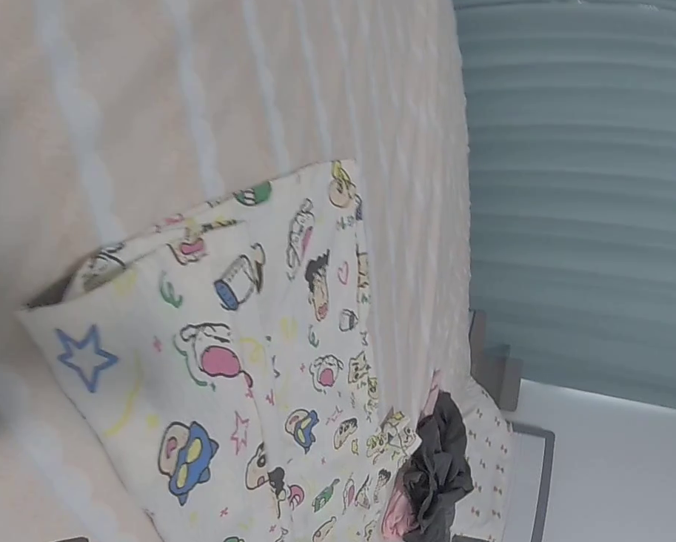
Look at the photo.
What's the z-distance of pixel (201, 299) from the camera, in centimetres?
Looking through the camera, pixel (201, 299) is about 20.2 cm away.

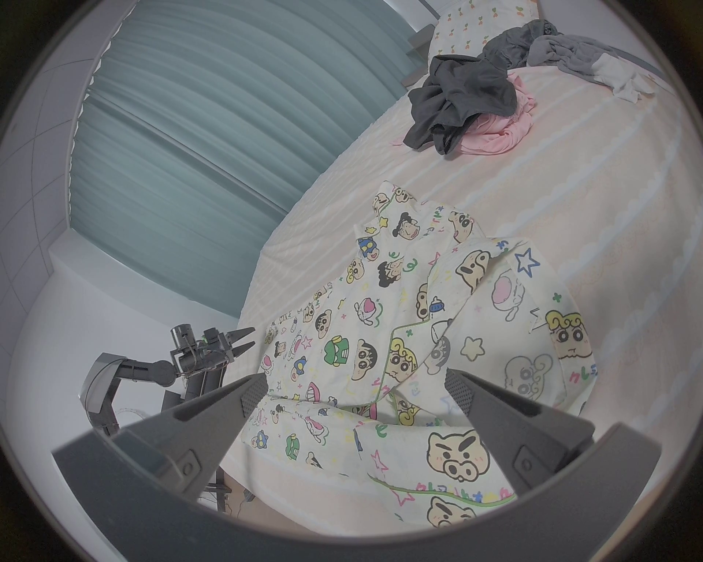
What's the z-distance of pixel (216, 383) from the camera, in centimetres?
Looking through the camera, pixel (216, 383) is about 156.6 cm away.

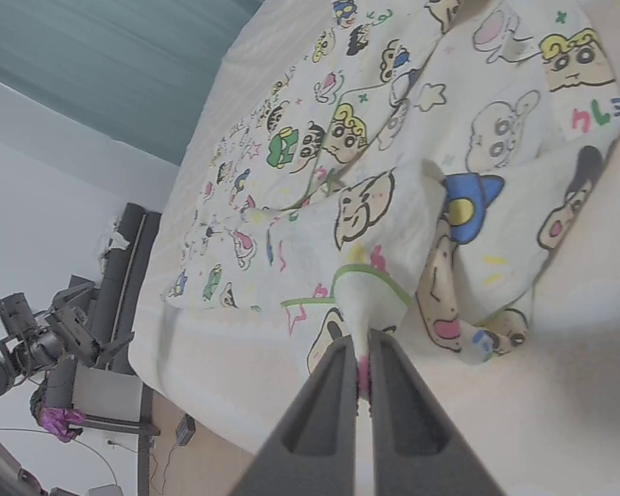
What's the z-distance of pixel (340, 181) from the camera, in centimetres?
Looking through the camera, pixel (340, 181) is about 23.4 cm away.

